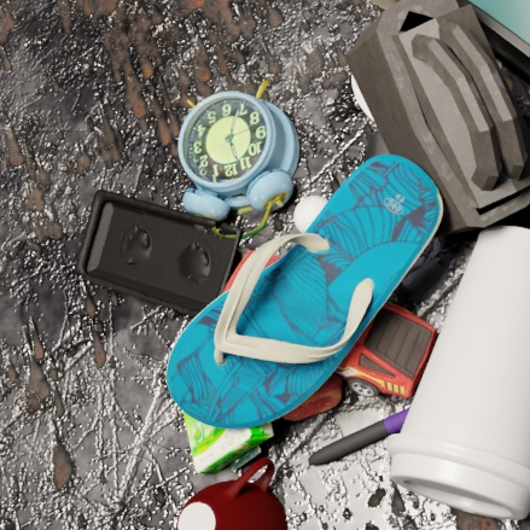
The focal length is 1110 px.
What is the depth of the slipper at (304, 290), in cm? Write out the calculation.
Edges: (419, 167), (198, 420)
Actual span parallel to the image plane ≈ 27.7 cm
Apparent span = √((419 − 198)² + (420 − 167)²) = 336 px
Distance from the camera = focal length × actual span / apparent span = 1110 × 27.7 / 336 = 91.5 cm
